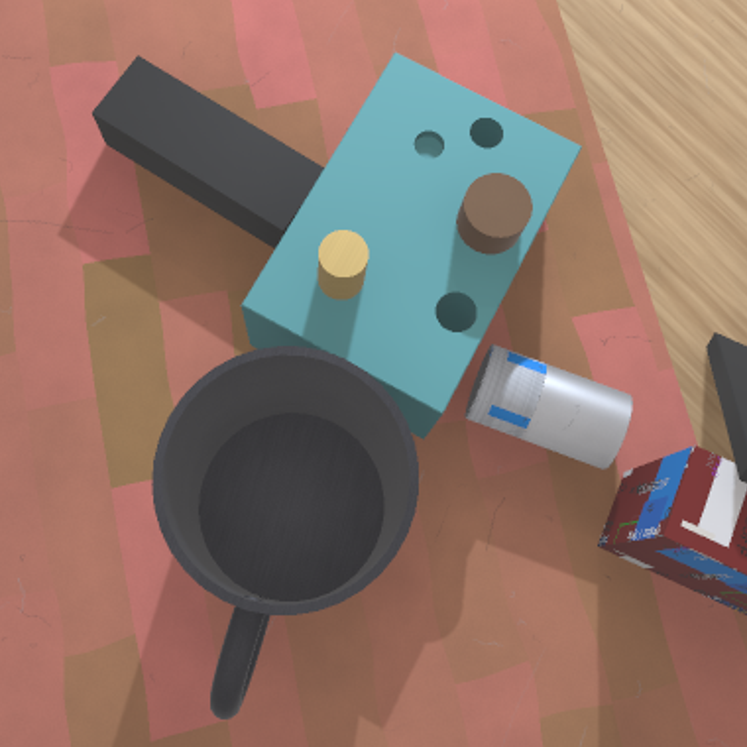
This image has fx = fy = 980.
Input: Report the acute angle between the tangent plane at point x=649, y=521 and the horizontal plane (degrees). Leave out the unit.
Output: 90
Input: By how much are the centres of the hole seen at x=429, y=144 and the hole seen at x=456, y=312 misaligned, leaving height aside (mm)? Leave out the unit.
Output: 70
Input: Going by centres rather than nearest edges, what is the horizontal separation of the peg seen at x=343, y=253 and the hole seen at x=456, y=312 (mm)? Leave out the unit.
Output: 46
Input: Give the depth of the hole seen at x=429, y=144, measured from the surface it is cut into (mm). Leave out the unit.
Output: 5
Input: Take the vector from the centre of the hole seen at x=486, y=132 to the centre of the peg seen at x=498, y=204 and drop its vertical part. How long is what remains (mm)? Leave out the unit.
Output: 39
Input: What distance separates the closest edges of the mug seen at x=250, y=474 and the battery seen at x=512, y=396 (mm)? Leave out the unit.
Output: 38
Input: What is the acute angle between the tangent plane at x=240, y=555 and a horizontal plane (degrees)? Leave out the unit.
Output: 0
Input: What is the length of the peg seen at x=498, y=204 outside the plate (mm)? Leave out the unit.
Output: 19
